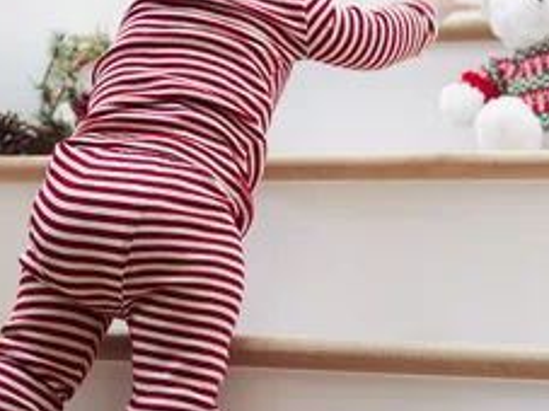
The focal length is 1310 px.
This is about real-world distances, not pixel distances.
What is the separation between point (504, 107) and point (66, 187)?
658 millimetres

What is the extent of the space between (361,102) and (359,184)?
0.40 m

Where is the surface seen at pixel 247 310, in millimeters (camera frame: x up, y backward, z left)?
(-117, -1479, 29)

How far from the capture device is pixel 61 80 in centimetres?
180

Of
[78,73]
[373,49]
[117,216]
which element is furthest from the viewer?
[78,73]

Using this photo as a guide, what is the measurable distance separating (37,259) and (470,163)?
46 centimetres

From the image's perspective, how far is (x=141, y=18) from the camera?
131 centimetres

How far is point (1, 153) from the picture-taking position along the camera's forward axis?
172 centimetres

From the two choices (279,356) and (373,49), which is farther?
(373,49)

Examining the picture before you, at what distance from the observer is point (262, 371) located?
3.95 feet

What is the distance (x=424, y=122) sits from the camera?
178 centimetres

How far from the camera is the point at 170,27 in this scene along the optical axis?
127cm

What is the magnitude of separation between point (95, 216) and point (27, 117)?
711 millimetres

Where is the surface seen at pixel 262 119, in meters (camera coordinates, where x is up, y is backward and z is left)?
(0.08, -1.29, 0.01)

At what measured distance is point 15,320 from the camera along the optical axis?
1.22 m

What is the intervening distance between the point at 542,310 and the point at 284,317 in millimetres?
284

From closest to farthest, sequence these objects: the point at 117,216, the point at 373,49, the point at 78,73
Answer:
the point at 117,216
the point at 373,49
the point at 78,73

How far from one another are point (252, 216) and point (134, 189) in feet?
0.70

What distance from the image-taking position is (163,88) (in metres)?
1.24

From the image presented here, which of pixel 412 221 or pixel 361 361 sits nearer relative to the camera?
pixel 361 361

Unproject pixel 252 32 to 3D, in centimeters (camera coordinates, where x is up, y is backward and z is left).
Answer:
(17, -129, 2)

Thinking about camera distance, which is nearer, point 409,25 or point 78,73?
point 409,25

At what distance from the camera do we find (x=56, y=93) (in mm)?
1793
